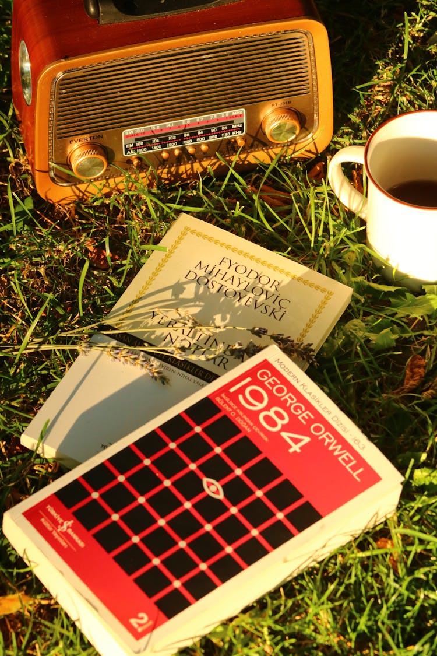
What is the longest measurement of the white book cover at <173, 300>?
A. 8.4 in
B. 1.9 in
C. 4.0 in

A

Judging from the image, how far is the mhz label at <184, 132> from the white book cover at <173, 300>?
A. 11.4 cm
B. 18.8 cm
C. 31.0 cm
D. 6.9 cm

A

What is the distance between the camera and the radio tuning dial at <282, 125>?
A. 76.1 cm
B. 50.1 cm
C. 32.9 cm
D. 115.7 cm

A

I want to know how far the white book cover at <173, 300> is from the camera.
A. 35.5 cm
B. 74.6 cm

B

